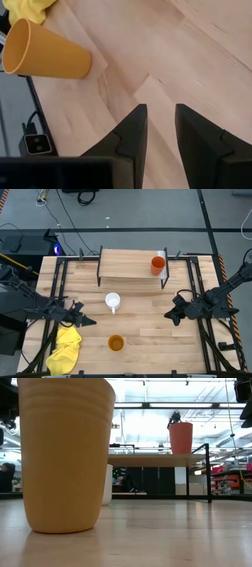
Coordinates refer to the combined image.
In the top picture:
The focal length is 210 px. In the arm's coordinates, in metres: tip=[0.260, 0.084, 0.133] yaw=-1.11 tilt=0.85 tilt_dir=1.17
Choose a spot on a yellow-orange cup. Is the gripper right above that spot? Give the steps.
Yellow-orange cup: at (43, 53)
Spot straight below the gripper: (239, 121)
Error right in the picture ≈ -0.233 m
Error up in the picture ≈ 0.099 m
Picture right, in the arm's axes = (cos(yaw), sin(yaw)) = (cos(-1.11), sin(-1.11)) = (0.445, -0.896)
Picture up, in the arm's axes = (-sin(yaw), cos(yaw)) = (0.896, 0.445)
Move = error right * picture right + error up * picture up = -0.233 * (0.445, -0.896) + 0.099 * (0.896, 0.445) = (-0.015, 0.253) m
Goal = tip + move = (0.260, 0.084) + (-0.015, 0.253) = (0.245, 0.337) m
Distance to move = sqrt((-0.015)^2 + 0.253^2) = 0.253 m
Lined up (within 0.02 m)? 0.253 >= 0.02, so no
